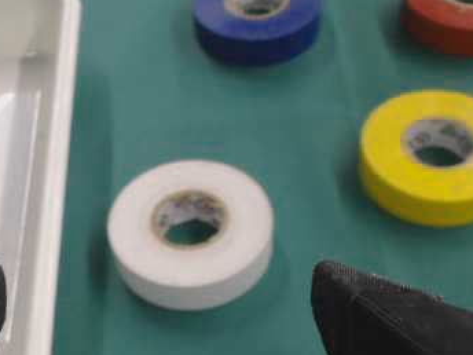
**Question:** Can you estimate how far the white tape roll seen at (200,273) is from the yellow roll seen at (422,131)?
A) 0.077 m
B) 0.142 m
**Answer:** B)

**Question:** Jaw opening for the white tape roll seen at (200,273)?
A) 0.074 m
B) 0.036 m
C) 0.155 m
D) 0.017 m
**Answer:** A)

**Question:** Estimate the camera's range to the white tape roll seen at (200,273).
A) 0.383 m
B) 0.272 m
**Answer:** A)

